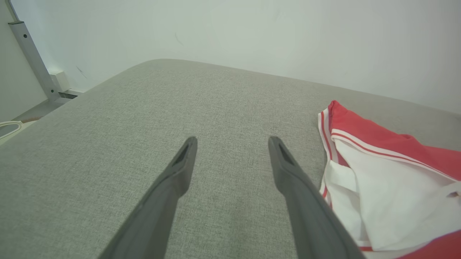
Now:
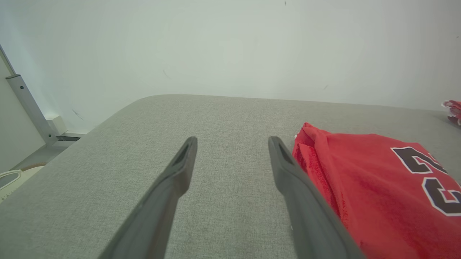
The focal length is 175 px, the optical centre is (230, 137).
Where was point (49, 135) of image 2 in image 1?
[52, 90]
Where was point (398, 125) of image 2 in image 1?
[421, 120]
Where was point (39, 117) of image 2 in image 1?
[42, 70]
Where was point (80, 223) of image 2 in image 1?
[79, 176]
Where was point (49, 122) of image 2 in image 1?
[52, 77]
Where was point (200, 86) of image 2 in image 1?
[213, 55]
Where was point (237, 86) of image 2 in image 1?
[252, 61]
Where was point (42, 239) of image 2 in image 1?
[37, 188]
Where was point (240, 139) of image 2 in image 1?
[256, 111]
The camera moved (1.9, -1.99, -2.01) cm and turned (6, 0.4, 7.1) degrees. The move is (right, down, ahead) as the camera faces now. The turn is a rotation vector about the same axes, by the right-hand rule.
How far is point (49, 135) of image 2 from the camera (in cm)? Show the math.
Same point in image 1: (52, 90)
Lens distortion: too large to triangulate
Depth: about 72.9 cm
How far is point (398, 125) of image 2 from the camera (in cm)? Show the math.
Same point in image 1: (421, 120)
Lens distortion: too large to triangulate
Depth: about 36.1 cm
